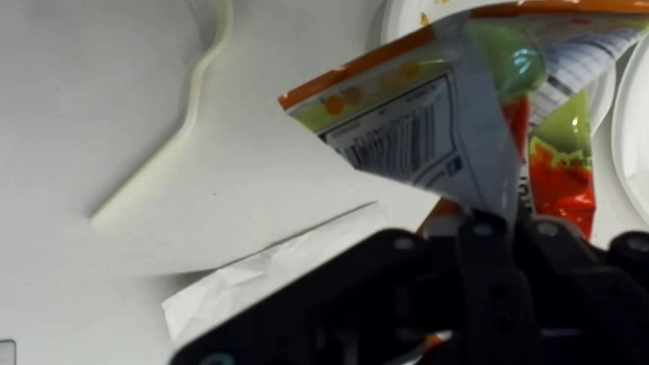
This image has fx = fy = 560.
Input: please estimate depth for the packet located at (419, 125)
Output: 0.148 meters.
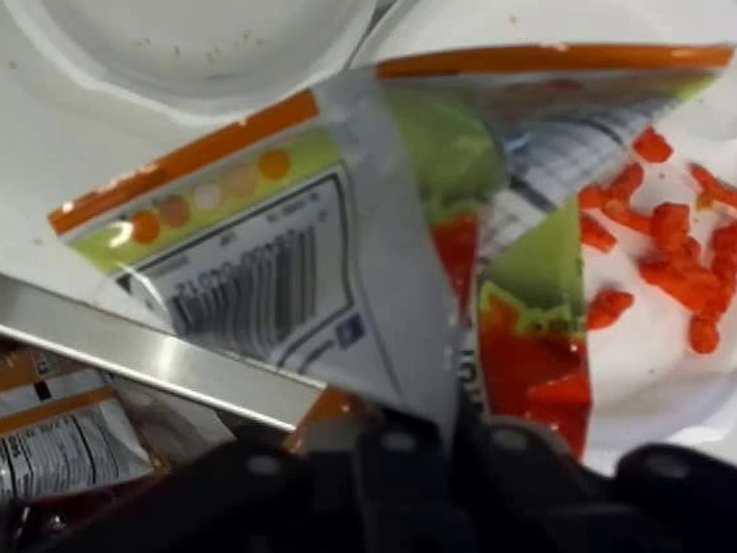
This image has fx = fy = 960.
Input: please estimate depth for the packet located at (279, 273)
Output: 0.148 meters.
